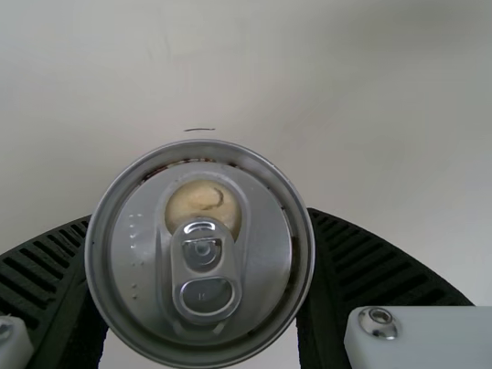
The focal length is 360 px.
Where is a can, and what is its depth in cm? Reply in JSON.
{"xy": [201, 289], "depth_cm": 9.0}
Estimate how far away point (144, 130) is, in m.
0.27
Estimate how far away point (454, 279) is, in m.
0.26
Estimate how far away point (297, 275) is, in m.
0.10
